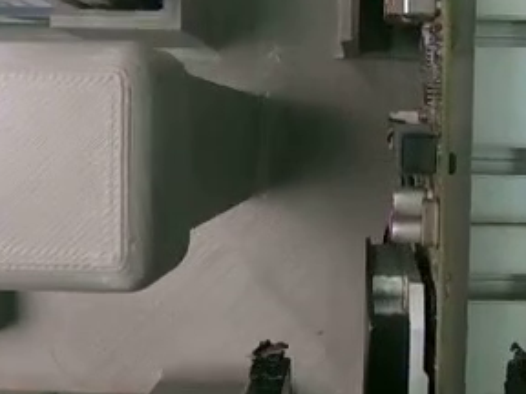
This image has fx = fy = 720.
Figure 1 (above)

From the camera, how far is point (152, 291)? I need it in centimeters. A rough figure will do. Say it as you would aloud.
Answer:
twenty-three centimetres
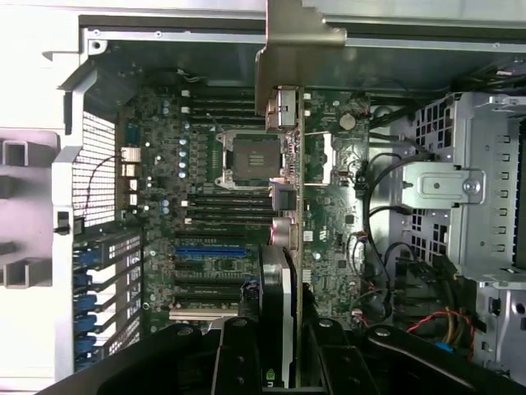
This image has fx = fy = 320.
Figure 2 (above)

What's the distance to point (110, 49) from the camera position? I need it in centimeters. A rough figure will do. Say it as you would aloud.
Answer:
twenty-seven centimetres
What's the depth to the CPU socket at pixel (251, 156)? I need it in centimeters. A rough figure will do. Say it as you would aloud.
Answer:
forty-one centimetres
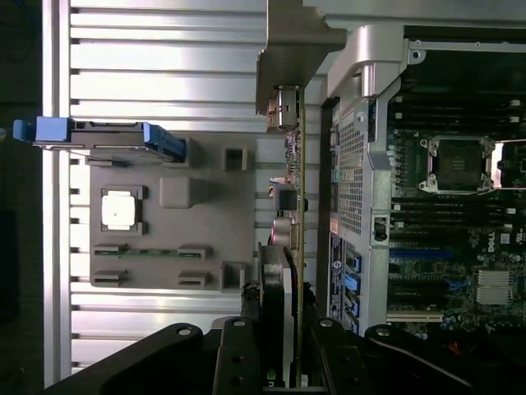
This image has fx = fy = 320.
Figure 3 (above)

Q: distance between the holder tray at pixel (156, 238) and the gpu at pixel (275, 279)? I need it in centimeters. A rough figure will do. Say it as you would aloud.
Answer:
thirty-four centimetres
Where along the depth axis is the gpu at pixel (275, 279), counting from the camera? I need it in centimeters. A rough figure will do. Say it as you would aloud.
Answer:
thirteen centimetres
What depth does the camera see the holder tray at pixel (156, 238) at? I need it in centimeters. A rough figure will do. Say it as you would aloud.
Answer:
forty-three centimetres
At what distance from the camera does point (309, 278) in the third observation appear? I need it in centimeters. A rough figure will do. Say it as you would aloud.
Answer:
forty-four centimetres
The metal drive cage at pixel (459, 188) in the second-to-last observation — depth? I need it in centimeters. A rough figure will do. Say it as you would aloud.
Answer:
thirty-three centimetres
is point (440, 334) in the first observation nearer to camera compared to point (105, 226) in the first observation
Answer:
no
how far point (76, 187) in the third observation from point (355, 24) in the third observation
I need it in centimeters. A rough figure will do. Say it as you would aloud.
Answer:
forty-three centimetres
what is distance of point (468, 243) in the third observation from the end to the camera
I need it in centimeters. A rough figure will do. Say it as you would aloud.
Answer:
twenty-two centimetres
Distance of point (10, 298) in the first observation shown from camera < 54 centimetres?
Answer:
yes
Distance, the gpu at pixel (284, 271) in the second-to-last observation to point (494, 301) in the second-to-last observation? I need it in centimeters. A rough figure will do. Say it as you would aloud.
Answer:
thirty-one centimetres
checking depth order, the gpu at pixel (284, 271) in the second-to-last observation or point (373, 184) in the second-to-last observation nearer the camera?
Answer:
the gpu at pixel (284, 271) in the second-to-last observation
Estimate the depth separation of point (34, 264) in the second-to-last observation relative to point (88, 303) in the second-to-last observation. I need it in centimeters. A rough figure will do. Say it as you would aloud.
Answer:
ten centimetres
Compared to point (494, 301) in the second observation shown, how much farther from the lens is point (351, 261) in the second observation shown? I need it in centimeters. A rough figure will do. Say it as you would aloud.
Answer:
ten centimetres
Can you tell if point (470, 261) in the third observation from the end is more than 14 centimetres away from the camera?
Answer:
yes
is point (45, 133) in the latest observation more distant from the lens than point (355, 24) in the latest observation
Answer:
no
